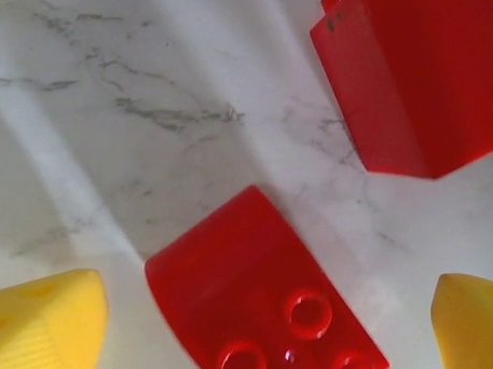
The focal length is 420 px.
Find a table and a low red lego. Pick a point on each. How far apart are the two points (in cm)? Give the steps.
Table: at (137, 67), depth ≈ 9.7 cm
Low red lego: at (264, 319), depth ≈ 8.2 cm
Offset across the image ≈ 6.0 cm
Depth offset = 9.7 - 8.2 = 1.5 cm
Straight-line distance = √(offset across the image² + depth offset²) = √(6.0² + 1.5²) = 6.2 cm
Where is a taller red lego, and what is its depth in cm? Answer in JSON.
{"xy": [440, 55], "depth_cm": 7.6}
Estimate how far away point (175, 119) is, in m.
0.099
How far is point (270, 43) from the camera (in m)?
0.102
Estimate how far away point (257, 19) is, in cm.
10.1
